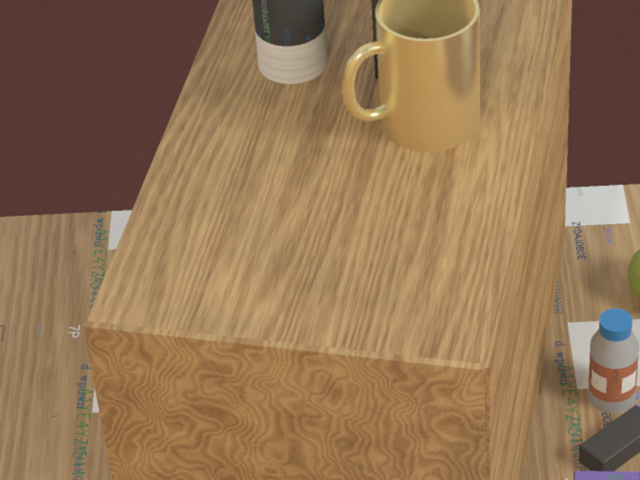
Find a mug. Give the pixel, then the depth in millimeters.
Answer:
(423, 73), 1614 millimeters

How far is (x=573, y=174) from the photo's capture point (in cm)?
325.3

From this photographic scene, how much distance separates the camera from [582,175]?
3250 millimetres

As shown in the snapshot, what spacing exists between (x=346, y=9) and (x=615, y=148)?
154.2cm

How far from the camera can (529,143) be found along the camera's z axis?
1669 mm

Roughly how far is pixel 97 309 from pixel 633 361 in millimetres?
559

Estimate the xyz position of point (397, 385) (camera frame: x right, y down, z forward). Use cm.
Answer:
(5.7, 10.8, 151.0)

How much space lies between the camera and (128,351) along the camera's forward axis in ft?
5.075

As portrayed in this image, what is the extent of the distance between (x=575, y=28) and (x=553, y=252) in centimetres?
164.3

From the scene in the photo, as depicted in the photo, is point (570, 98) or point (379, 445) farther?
point (570, 98)

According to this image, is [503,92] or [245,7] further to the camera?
[245,7]

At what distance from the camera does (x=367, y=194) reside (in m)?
1.633

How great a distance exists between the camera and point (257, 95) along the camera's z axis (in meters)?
1.737

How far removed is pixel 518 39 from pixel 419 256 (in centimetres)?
28.9

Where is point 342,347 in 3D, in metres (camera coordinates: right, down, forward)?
(0.017, 0.079, 1.507)

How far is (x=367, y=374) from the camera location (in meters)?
1.509

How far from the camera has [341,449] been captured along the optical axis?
1572 millimetres

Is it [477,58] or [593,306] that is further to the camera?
[593,306]
